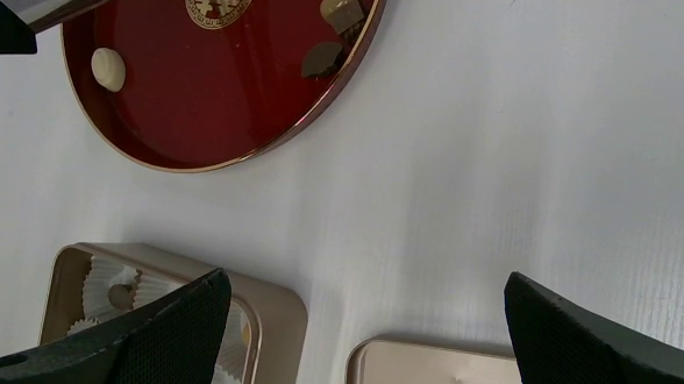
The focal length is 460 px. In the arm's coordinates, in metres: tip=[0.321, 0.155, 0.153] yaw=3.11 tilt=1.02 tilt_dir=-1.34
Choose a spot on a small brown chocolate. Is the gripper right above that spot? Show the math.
Small brown chocolate: at (323, 59)
Where the gripper would land: (457, 276)
Offset right in the picture ≈ -0.083 m
Offset up in the picture ≈ 0.141 m
Picture right, in the arm's axes = (cos(yaw), sin(yaw)) = (cos(3.11), sin(3.11)) = (-1.000, 0.032)
Picture up, in the arm's axes = (-sin(yaw), cos(yaw)) = (-0.032, -1.000)
Move = offset right * picture right + offset up * picture up = -0.083 * (-1.000, 0.032) + 0.141 * (-0.032, -1.000) = (0.078, -0.144) m
Target = tip + move = (0.321, 0.155) + (0.078, -0.144) = (0.399, 0.011) m
Distance to move = sqrt(0.078^2 + (-0.144)^2) = 0.164 m
Lined up (within 0.02 m)? 0.164 >= 0.02, so no
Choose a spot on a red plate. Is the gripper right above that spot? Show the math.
Red plate: at (215, 91)
Where the gripper would land: (457, 276)
Offset right in the picture ≈ -0.181 m
Offset up in the picture ≈ 0.139 m
Picture right, in the arm's axes = (cos(yaw), sin(yaw)) = (cos(3.11), sin(3.11)) = (-1.000, 0.032)
Picture up, in the arm's axes = (-sin(yaw), cos(yaw)) = (-0.032, -1.000)
Move = offset right * picture right + offset up * picture up = -0.181 * (-1.000, 0.032) + 0.139 * (-0.032, -1.000) = (0.177, -0.145) m
Target = tip + move = (0.321, 0.155) + (0.177, -0.145) = (0.498, 0.010) m
Distance to move = sqrt(0.177^2 + (-0.145)^2) = 0.229 m
Lined up (within 0.02 m)? 0.229 >= 0.02, so no
